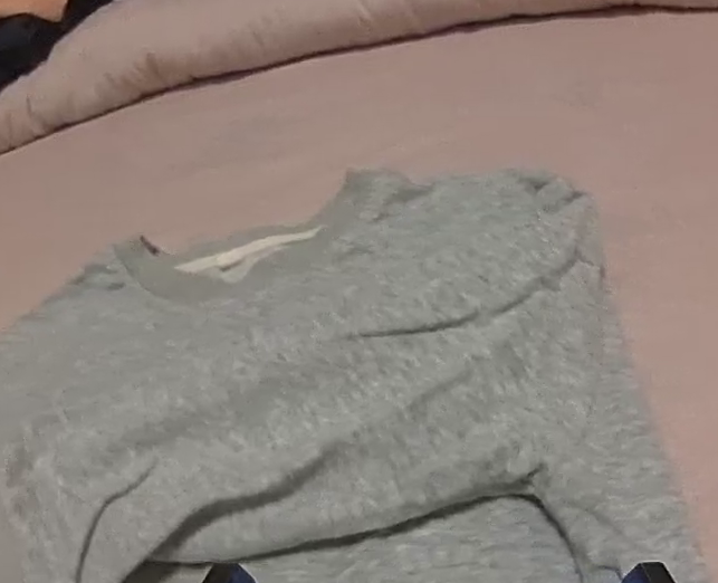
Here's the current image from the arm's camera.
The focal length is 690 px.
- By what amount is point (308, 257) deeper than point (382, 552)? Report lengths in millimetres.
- Depth difference is 137 millimetres.
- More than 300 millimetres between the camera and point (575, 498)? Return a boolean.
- False
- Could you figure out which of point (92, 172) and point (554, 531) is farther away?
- The more distant is point (92, 172).
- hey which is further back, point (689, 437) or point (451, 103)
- The more distant is point (451, 103).
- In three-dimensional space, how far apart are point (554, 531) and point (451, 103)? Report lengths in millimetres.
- Close to 335 millimetres.
